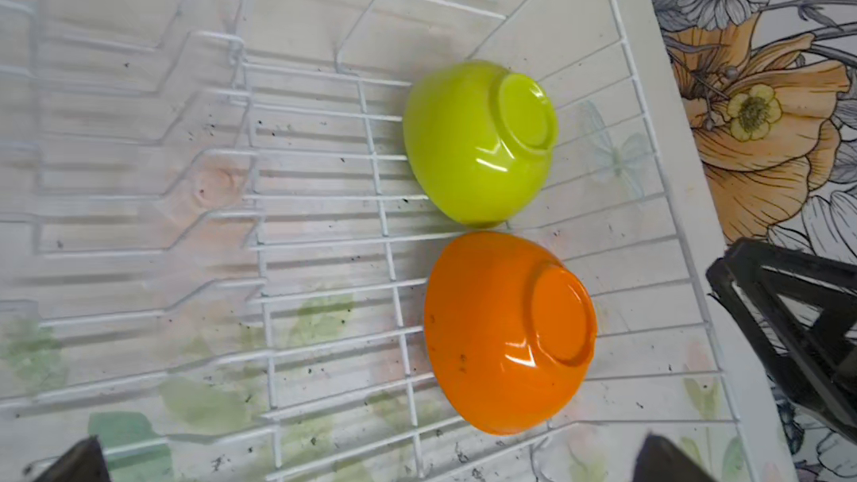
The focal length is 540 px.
Take the lime-green bowl at pixel (481, 121) as the reference point: in the frame, is the dish rack at pixel (31, 200) up or down from it? down
in this photo, which way does the lime-green bowl at pixel (481, 121) have to slide to end up at the dish rack at pixel (31, 200): right or left? left
Say the robot moves its gripper 40 cm forward in the direction it's pointing. Would the fingertips end up past where they'd be level with the lime-green bowl at pixel (481, 121)? (Y/N) Y
